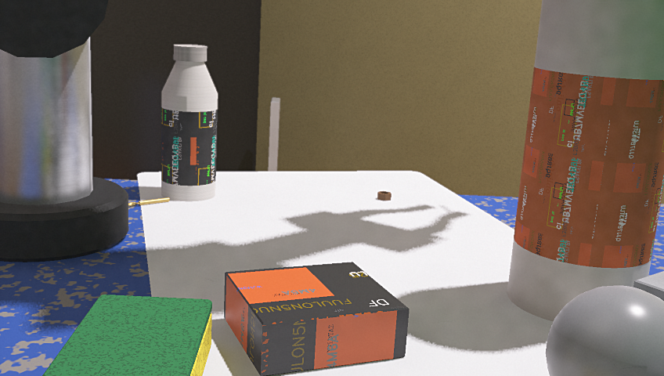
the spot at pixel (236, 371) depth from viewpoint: 39.4 centimeters
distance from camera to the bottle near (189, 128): 69.1 centimeters
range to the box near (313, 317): 39.4 centimeters
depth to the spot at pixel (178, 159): 69.8 centimeters
